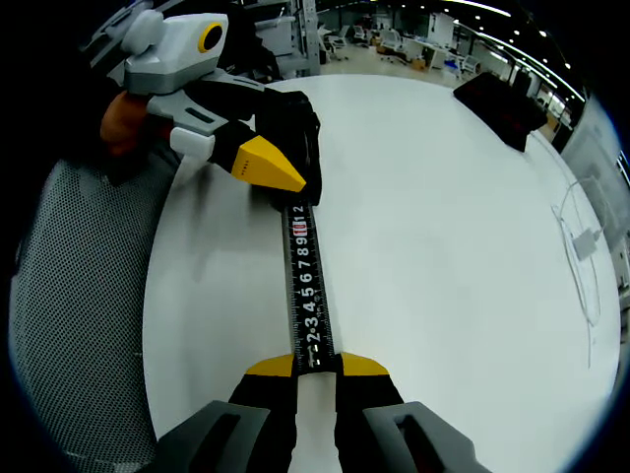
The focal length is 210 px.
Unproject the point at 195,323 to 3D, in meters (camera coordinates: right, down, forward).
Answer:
(-0.097, 0.059, 0.138)

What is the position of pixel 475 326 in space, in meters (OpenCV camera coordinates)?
(0.124, 0.060, 0.120)

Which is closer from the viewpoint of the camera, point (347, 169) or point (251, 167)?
point (251, 167)

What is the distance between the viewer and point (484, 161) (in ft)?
0.670

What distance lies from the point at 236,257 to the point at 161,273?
0.280 feet

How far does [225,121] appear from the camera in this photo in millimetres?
117

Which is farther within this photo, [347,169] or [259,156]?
[347,169]

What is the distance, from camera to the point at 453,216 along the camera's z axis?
16.6 cm

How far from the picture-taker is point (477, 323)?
0.121 meters

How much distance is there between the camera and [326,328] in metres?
0.111

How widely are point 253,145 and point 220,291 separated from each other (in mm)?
111

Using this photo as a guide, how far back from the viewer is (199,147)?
0.110 metres

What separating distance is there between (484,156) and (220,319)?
0.379 metres

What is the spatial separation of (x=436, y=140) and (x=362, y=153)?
11.9cm

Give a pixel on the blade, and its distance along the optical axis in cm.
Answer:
(300, 286), 12.4 cm

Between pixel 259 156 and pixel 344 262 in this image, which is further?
pixel 344 262

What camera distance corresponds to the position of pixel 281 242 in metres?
0.165

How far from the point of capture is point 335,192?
188 millimetres
